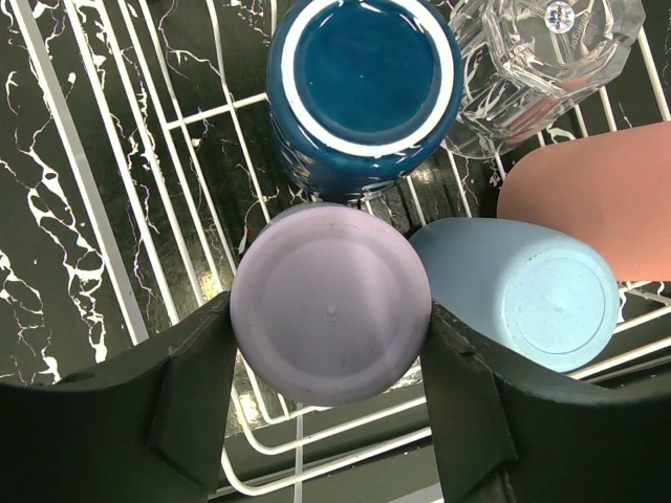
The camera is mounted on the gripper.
Of the spot at pixel (401, 318) and the spot at pixel (553, 200), the one farther from the camera is the spot at pixel (553, 200).
Seen from the camera, the spot at pixel (452, 144) lies at a depth of 26 cm.
Relative to the camera, the spot at pixel (221, 51) sits at a depth of 27 cm.
In camera coordinates, the spot at pixel (415, 175) has a depth of 28 cm.
